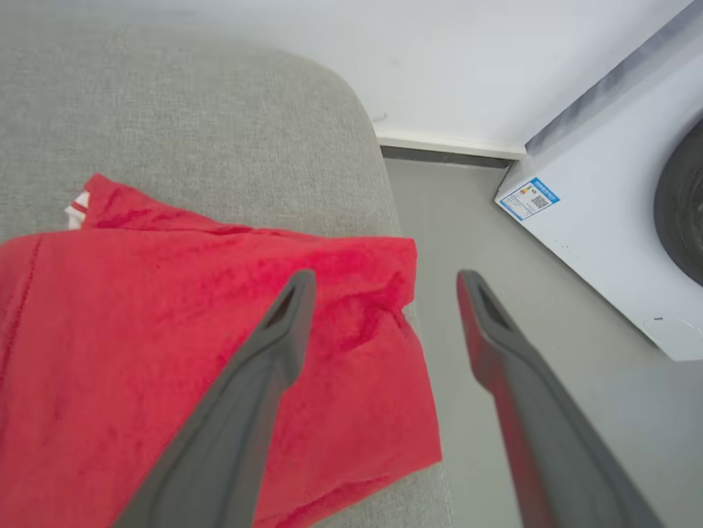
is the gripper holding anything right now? No, the jaws are open and nothing is held between them.
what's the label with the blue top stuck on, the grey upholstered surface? It's not on the grey upholstered surface, it's on the white appliance-like object at the right.
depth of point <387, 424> 18.2 cm.
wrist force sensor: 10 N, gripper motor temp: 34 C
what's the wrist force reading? The wrist force sensor reads 10 N.
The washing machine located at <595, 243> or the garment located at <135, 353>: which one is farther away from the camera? The washing machine.
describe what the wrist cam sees An open two-finger gripper is above a red cloth on a grey fabric surface, with a grey floor and a white appliance-like object with a dark round part to the right.
